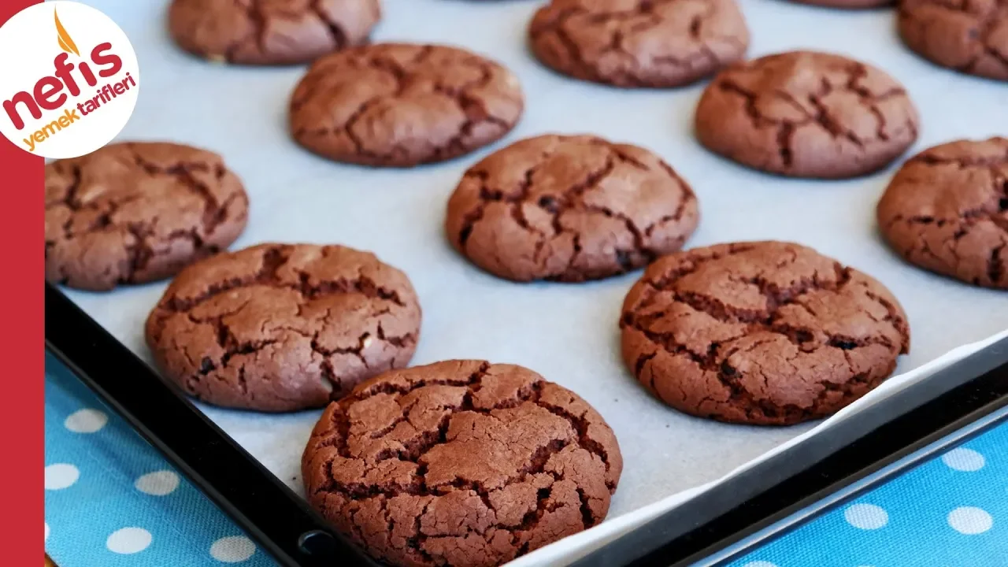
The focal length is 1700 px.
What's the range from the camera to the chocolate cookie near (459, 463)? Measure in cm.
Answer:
That's 36.3 cm.
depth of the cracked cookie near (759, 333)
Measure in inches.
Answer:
Close to 16.0 in.
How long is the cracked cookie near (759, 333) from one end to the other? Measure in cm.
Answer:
I'd guess 6.9 cm.
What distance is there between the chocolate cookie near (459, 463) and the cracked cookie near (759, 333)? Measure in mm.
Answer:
Roughly 86 mm in a straight line.
